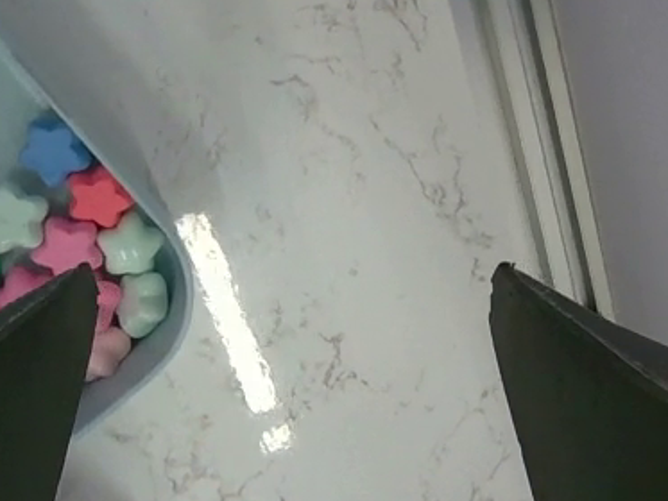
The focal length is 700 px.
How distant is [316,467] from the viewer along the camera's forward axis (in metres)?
0.316

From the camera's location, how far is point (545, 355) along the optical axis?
0.392 feet

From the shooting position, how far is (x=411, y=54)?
11.02 inches

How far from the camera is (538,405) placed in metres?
0.123

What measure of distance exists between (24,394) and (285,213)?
0.588ft

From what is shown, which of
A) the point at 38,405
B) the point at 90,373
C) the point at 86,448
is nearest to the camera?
the point at 38,405

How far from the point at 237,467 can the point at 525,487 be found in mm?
146

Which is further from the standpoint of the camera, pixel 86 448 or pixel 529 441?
pixel 86 448

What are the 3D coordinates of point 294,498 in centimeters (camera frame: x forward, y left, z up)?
(31.7, 1.8, -10.9)

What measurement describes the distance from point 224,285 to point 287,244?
0.099 ft

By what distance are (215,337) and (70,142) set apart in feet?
0.327

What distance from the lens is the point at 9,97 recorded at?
0.237 m

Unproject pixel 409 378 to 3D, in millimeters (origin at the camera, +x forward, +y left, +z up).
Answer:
(319, -33, -56)

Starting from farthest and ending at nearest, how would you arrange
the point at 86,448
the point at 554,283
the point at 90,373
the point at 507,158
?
the point at 554,283
the point at 507,158
the point at 86,448
the point at 90,373

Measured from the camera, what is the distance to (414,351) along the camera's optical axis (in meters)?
0.317

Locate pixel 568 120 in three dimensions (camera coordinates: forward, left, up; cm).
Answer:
(31.0, -10.4, 5.8)

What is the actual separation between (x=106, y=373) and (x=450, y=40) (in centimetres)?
18.7

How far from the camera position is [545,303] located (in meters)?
0.120

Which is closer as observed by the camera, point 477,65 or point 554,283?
point 477,65

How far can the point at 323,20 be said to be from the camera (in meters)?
0.265

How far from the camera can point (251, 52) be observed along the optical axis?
0.260 m

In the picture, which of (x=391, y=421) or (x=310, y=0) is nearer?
(x=310, y=0)

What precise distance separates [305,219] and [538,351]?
17.1 cm
